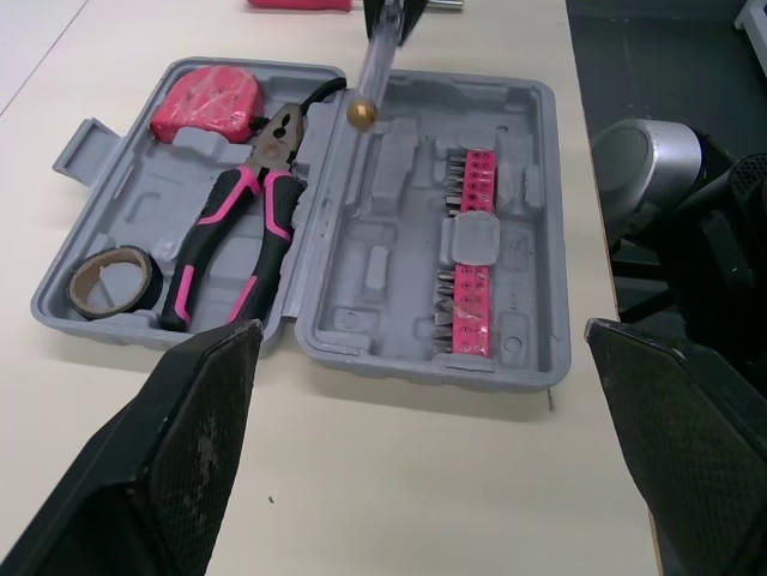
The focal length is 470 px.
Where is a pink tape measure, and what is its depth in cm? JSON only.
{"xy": [204, 101], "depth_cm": 28.5}
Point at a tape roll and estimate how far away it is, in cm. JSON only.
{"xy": [83, 289], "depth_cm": 22.9}
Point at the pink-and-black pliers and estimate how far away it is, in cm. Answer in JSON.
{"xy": [213, 229], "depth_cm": 23.9}
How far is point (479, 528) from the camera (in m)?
0.185
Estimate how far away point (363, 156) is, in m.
0.263
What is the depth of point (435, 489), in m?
0.192
